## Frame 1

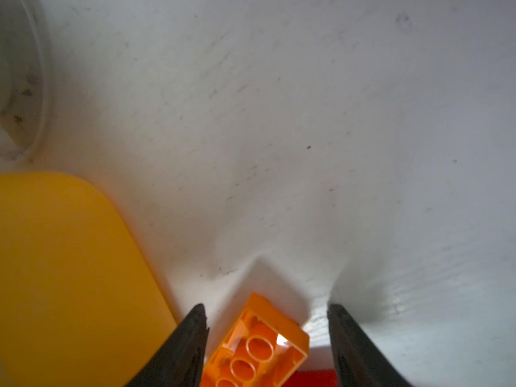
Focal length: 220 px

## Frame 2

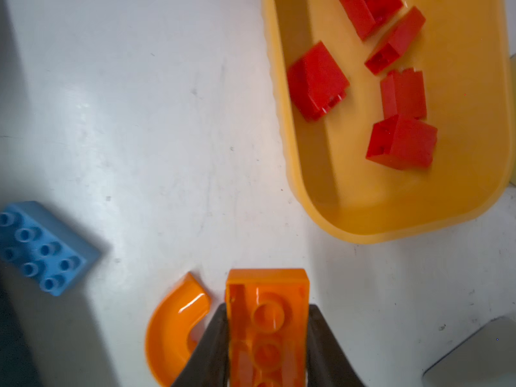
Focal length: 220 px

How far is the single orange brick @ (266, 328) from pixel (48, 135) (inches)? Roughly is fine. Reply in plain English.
8 inches or so.
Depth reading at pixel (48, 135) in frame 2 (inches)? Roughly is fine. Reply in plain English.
Depth: 7 inches.
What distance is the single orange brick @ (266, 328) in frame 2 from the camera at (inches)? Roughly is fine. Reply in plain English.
Roughly 3 inches.
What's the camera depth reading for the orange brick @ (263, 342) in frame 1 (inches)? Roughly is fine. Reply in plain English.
4 inches, roughly.
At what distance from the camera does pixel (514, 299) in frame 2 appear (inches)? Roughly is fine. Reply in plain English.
About 9 inches.
